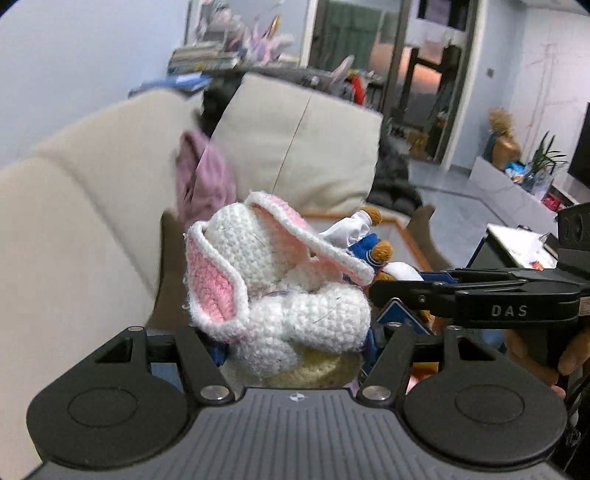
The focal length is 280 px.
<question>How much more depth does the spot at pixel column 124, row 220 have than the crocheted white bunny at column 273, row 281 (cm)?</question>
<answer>25.0</answer>
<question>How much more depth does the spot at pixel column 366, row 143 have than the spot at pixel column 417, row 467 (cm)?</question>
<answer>63.9</answer>
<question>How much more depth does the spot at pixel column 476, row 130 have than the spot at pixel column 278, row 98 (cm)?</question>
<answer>162.0</answer>
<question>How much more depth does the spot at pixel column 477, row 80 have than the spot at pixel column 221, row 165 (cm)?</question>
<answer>139.5</answer>
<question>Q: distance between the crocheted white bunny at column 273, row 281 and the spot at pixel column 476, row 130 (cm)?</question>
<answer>314.8</answer>
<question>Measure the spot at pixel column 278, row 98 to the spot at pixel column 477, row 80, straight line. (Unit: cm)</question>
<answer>262.7</answer>
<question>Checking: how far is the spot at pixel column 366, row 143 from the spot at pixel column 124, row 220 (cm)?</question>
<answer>59.5</answer>
